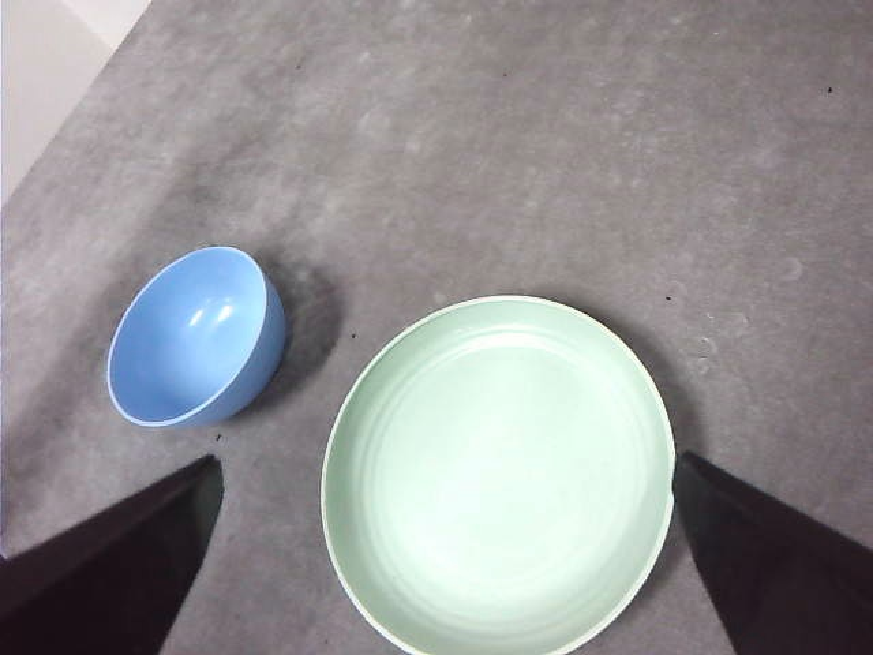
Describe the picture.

A blue bowl and a pale green plate sit on a mottled grey surface, with dark gripper fingers at the lower corners.

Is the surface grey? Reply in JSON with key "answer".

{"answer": "yes"}

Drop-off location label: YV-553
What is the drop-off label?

The drop-off label is YV-553.

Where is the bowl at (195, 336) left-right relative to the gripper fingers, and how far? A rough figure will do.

Maybe 20 centimetres left.

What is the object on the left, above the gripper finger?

A blue bowl

